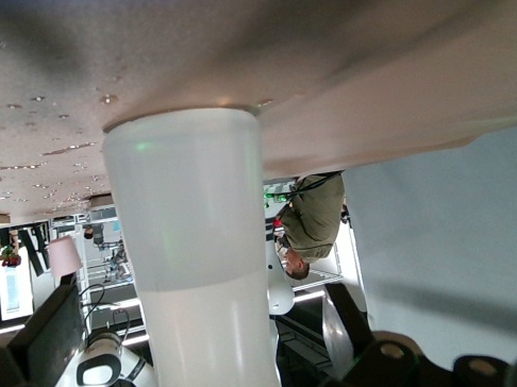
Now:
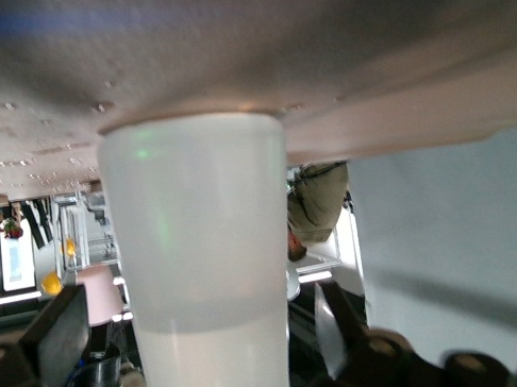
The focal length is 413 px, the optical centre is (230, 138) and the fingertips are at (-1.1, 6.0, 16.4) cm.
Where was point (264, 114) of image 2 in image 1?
[240, 109]
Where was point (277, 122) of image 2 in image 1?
[252, 117]
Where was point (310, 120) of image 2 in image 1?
[283, 118]
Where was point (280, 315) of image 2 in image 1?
[260, 279]
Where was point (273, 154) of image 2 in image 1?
[250, 147]
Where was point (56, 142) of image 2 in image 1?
[66, 142]
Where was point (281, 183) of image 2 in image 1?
[258, 174]
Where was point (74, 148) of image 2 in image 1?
[82, 148]
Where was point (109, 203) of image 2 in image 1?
[115, 197]
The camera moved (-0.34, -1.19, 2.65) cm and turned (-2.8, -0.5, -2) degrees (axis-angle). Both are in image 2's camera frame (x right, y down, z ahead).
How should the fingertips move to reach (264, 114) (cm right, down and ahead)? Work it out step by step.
Same point in image 1: (240, 109)
Lens distortion: small
Without the rotation = (240, 109) rotated by (2.8, 0.5, 2) degrees = (245, 89)
Shift in y = 89 - 114 = -25 px
Pixels from centre = 89 - 138 = -49 px
Depth = (focal length × move down - pixels from centre × move ahead) / shift = (413 × (-1.19) - (-49) × 2.65) / (-25) = (-491.47 - (-129.85)) / (-25) = -361.62 / (-25) = 14.5 cm
Right of the camera = (x - centre x) × depth / focal length = (264 - 230) × 14.5 / 413 = 1.2 cm
Down from the camera = (y - centre y) × depth / focal length = (114 - 138) × 14.5 / 413 = -0.8 cm
From the fingertips = (right, down, depth) - fingertips = (1.2, -0.8, 14.5) - (-1.1, 6.0, 16.4) = (2.3, -6.8, -1.9) cm
Between the fingers? no
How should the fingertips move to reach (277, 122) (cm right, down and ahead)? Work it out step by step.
Same point in image 1: (252, 117)
Lens distortion: small
Without the rotation = (252, 117) rotated by (2.8, 0.5, 2) degrees = (257, 98)
Shift in y = 98 - 122 = -24 px
Pixels from centre = 98 - 138 = -40 px
Depth = (focal length × move down - pixels from centre × move ahead) / shift = (413 × (-1.19) - (-40) × 2.65) / (-24) = (-491.47 - (-106)) / (-24) = -385.47 / (-24) = 16.1 cm
Right of the camera = (x - centre x) × depth / focal length = (277 - 230) × 16.1 / 413 = 1.8 cm
Down from the camera = (y - centre y) × depth / focal length = (122 - 138) × 16.1 / 413 = -0.6 cm
From the fingertips = (right, down, depth) - fingertips = (1.8, -0.6, 16.1) - (-1.1, 6.0, 16.4) = (2.9, -6.6, -0.3) cm
Between the fingers? no
